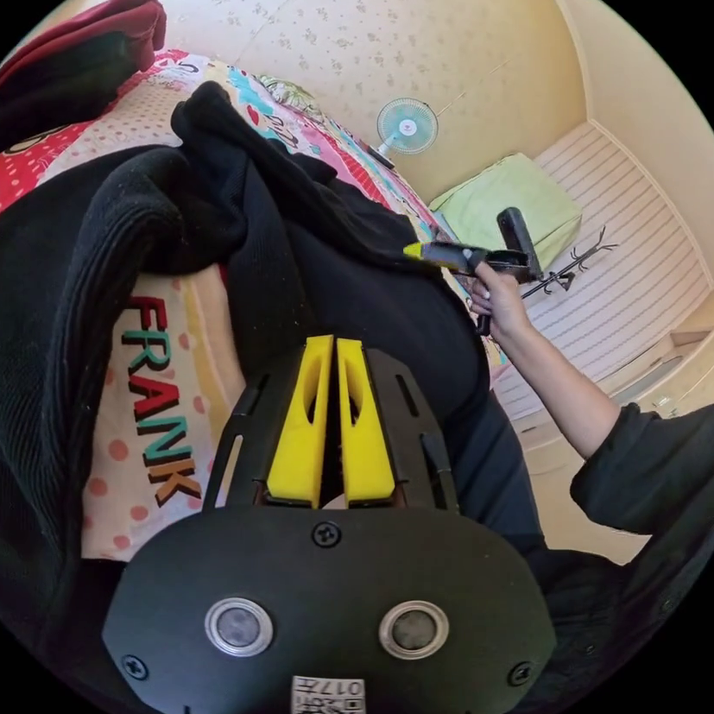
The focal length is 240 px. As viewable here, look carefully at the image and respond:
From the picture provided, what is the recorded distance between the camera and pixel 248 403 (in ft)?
0.272

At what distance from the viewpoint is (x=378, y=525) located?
1.97 inches

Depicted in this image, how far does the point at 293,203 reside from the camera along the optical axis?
0.565 ft

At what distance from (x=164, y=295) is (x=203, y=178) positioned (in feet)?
0.321

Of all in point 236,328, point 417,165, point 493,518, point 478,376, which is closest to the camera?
point 236,328

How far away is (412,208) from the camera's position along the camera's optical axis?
0.873 meters

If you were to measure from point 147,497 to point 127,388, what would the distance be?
0.046m

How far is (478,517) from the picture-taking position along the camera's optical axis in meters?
0.285

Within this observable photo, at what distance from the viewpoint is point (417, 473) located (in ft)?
0.221

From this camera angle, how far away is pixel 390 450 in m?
0.074

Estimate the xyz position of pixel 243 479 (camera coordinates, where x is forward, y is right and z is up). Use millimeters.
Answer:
(61, -32, -36)

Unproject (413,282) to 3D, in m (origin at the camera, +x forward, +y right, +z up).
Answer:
(0.302, 0.073, 0.095)

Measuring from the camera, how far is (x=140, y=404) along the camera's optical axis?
0.071 m

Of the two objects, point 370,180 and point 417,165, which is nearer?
point 370,180

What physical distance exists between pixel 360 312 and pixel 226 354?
4.75 inches

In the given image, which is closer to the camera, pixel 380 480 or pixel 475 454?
pixel 380 480

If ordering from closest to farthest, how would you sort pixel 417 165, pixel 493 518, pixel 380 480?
1. pixel 380 480
2. pixel 493 518
3. pixel 417 165

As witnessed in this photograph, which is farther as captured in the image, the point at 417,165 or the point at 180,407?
the point at 417,165

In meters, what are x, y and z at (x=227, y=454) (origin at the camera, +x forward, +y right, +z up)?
(0.067, -0.040, -0.031)

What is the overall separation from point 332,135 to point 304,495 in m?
1.143

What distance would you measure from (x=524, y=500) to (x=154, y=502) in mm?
441

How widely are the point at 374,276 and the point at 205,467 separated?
0.723 feet

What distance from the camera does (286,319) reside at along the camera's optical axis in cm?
13.3
